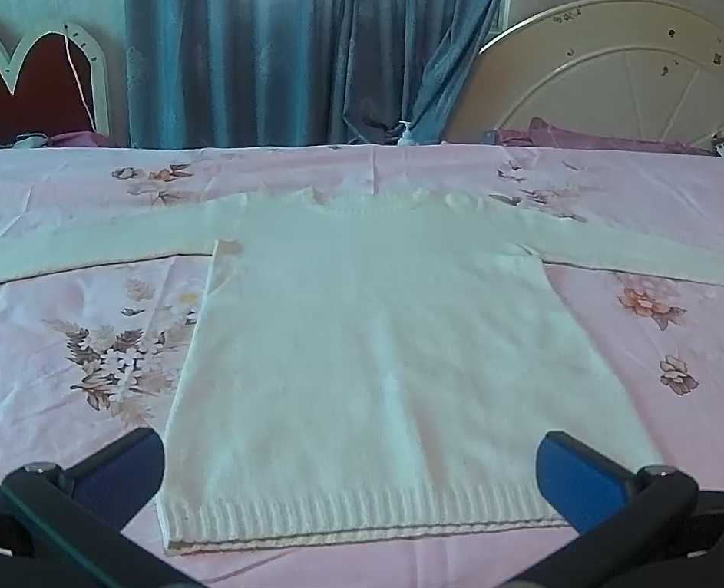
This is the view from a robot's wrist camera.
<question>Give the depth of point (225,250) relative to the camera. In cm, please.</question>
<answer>about 61.8 cm</answer>
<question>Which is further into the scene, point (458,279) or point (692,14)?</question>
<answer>point (692,14)</answer>
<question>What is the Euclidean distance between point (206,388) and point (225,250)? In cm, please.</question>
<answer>about 23.2 cm</answer>
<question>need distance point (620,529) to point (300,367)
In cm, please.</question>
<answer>about 38.6 cm</answer>
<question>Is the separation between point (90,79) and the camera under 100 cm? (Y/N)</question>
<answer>N</answer>
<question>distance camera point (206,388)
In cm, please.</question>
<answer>about 42.3 cm</answer>
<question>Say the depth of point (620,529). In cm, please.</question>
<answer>about 7.6 cm</answer>
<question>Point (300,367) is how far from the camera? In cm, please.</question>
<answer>about 45.1 cm</answer>
